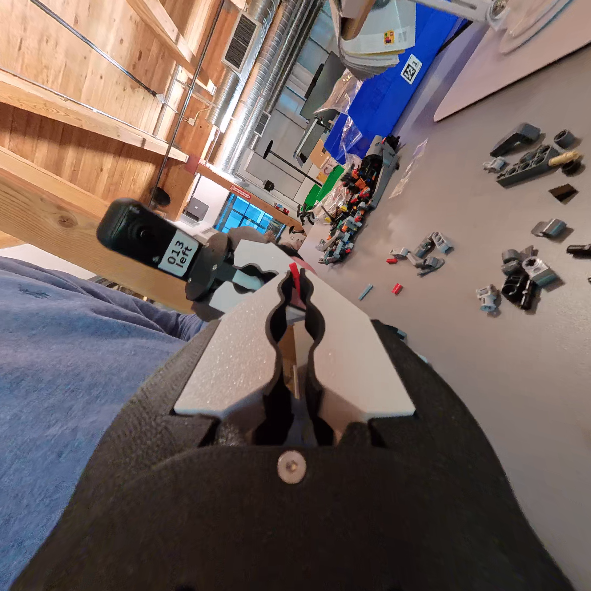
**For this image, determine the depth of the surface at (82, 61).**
245.0 cm

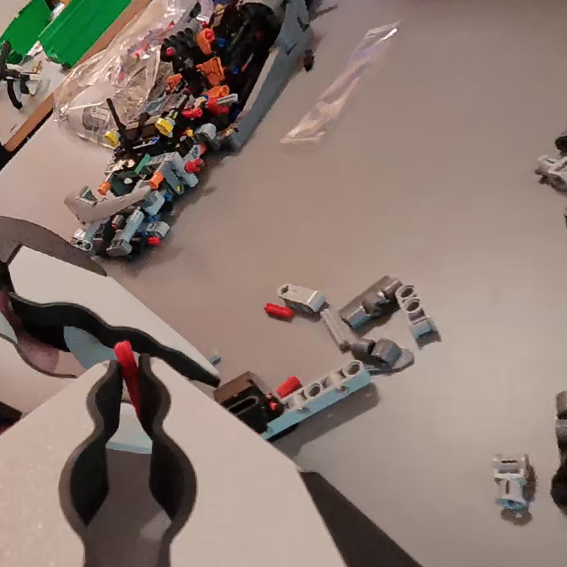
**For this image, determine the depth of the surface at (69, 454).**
8.7 cm

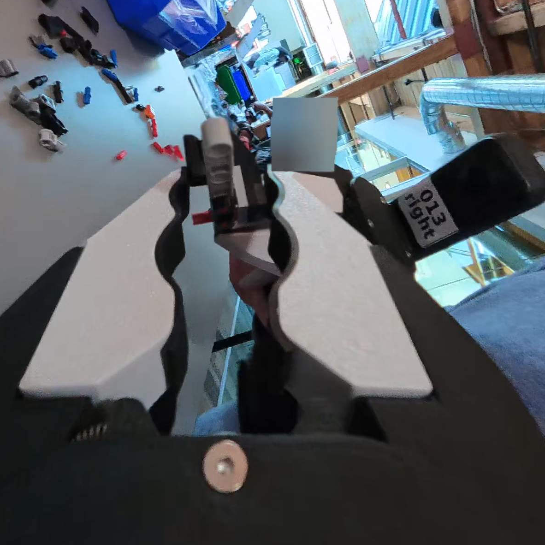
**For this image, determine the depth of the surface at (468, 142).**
463.9 cm

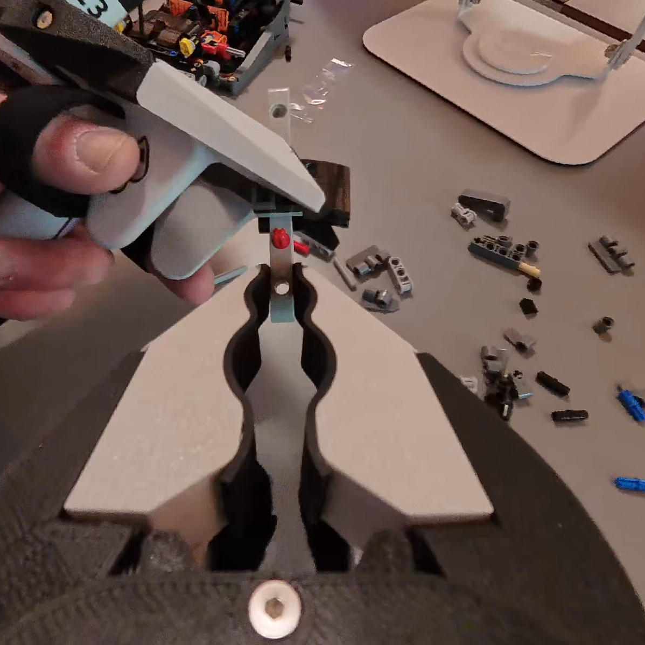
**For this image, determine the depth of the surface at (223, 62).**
34.4 cm

